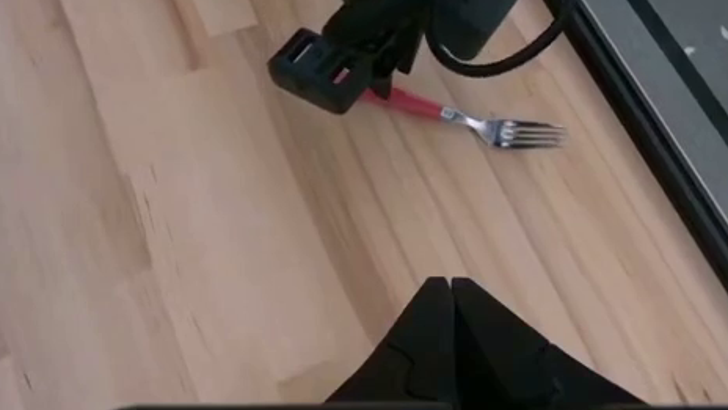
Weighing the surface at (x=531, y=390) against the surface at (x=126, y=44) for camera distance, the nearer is the surface at (x=531, y=390).
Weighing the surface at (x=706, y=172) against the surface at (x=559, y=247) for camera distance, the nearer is the surface at (x=559, y=247).
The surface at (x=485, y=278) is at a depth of 37 centimeters.
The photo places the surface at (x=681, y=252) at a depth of 38 centimeters.
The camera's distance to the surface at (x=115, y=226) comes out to 36 centimeters.
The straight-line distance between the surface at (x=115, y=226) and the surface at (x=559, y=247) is 32 centimeters.
